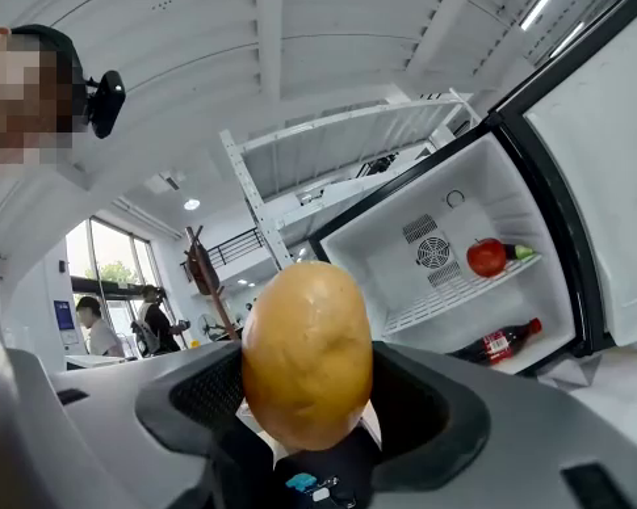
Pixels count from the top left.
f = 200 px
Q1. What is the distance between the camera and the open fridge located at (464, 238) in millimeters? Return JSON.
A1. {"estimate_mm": 446}

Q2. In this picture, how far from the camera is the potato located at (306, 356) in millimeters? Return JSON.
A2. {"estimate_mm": 80}

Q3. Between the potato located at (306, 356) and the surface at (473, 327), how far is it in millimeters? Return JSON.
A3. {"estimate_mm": 441}

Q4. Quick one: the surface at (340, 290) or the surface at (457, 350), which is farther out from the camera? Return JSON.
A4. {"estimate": "surface at (457, 350)"}

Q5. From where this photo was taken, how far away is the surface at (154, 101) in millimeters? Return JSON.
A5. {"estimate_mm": 974}

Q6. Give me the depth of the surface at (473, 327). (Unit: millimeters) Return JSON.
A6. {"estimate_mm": 350}

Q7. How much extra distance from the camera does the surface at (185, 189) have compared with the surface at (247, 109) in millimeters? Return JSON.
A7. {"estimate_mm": 2999}

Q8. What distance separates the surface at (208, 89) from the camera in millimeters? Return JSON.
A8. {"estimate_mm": 1162}

